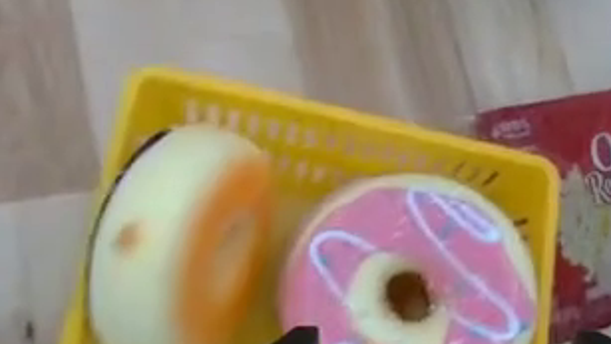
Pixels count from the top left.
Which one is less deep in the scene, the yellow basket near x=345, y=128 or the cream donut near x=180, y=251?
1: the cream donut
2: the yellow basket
1
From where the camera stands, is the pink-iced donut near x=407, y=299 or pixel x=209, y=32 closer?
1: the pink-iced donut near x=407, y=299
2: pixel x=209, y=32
1
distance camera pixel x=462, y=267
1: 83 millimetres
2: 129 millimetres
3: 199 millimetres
3
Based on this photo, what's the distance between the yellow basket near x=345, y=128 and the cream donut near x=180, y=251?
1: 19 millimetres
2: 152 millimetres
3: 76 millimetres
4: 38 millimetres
3
